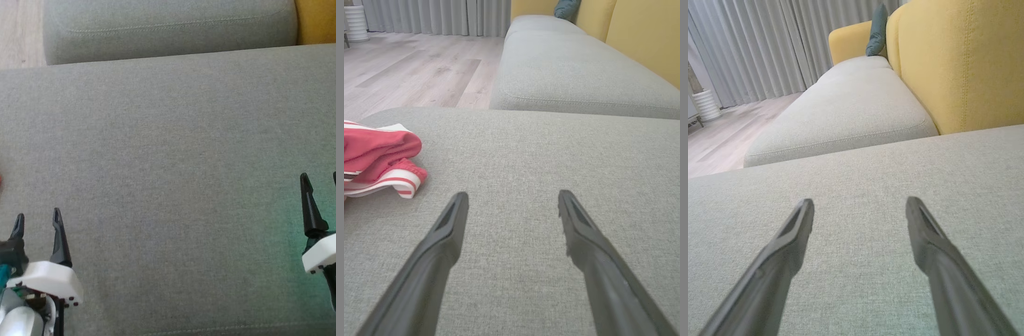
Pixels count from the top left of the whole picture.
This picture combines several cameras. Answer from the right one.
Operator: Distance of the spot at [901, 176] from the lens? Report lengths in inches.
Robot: ~11.6 in.
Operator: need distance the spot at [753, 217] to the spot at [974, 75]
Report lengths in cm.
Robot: ~48.0 cm.
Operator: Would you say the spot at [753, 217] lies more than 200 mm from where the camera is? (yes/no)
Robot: Yes.
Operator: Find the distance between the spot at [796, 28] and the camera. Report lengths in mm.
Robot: ~3332 mm.
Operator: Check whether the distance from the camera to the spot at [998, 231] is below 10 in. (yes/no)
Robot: Yes.
